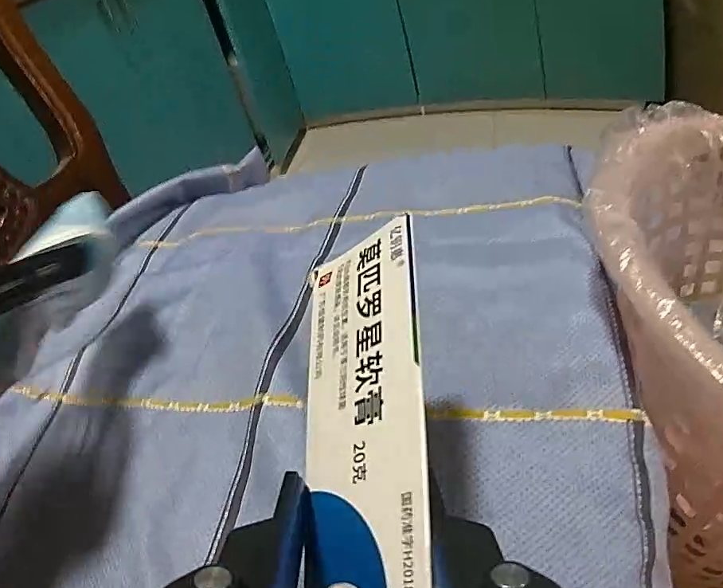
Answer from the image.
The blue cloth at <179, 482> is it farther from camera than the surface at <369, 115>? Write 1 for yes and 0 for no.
0
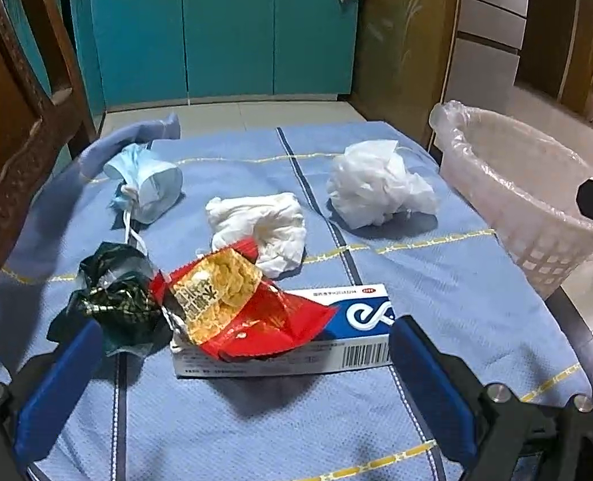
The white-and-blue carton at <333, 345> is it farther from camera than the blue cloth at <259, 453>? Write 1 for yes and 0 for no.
1
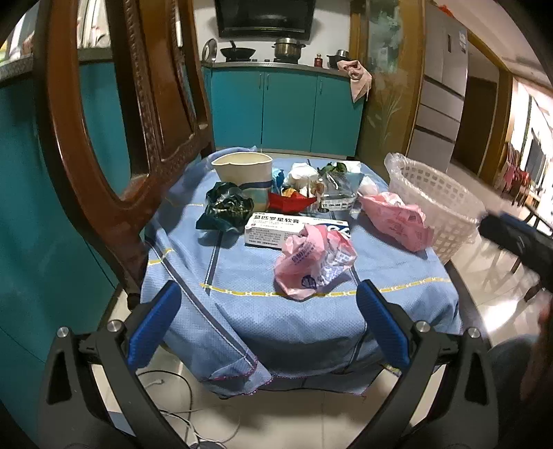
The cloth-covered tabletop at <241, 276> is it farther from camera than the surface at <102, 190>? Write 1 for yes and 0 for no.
1
